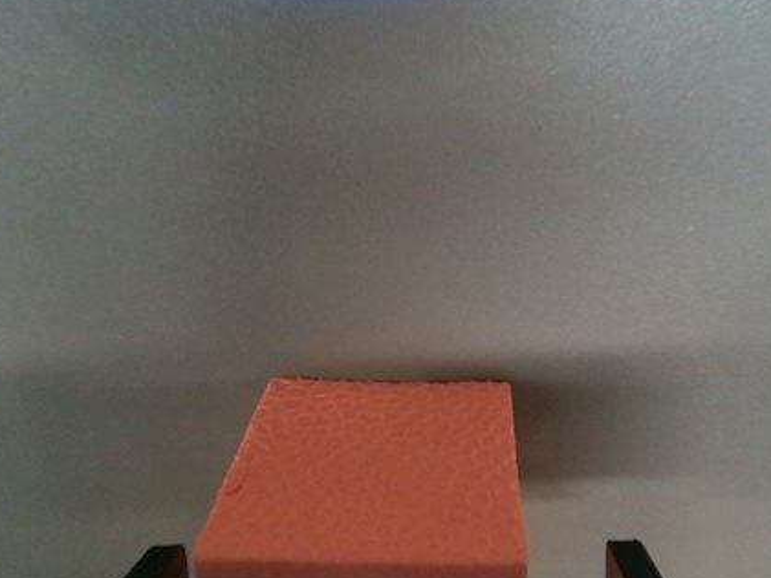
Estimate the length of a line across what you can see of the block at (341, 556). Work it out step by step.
Real span ≈ 5.7 cm
Edges: (195, 556), (524, 556)
Span in the image = 524 - 195 = 329 px
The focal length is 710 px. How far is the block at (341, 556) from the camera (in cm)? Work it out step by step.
Distance = focal length * real span / span in the image = 710 * 5.7 / 329 = 12.3 cm
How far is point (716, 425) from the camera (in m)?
0.174
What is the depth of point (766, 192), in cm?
15.0
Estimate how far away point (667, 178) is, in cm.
14.9
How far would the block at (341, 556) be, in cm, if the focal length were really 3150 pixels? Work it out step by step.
Distance = focal length * real span / span in the image = 3150 * 5.7 / 329 = 54.6 cm
